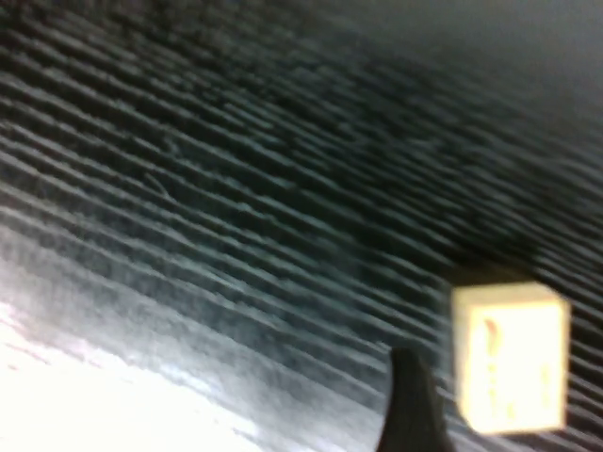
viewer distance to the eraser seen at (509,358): 13.6 centimetres
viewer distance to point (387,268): 14.8 centimetres
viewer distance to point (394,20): 13.3 centimetres
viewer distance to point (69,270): 14.5 centimetres
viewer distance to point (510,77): 13.7 centimetres
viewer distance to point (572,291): 15.1 centimetres
